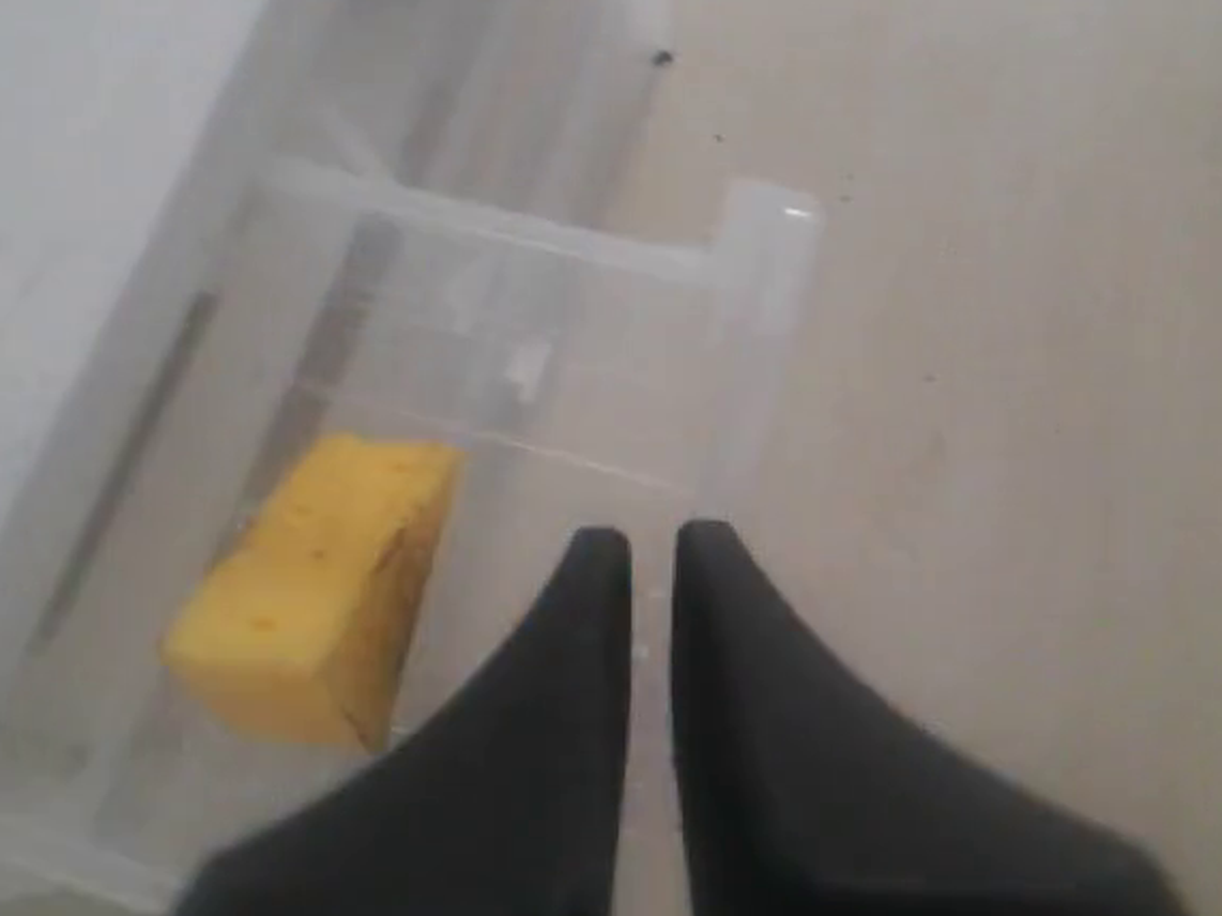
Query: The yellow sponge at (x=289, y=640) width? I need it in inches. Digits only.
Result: 1.6
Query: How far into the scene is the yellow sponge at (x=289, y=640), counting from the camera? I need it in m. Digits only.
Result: 0.200
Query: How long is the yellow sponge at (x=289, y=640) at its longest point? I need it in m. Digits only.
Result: 0.067
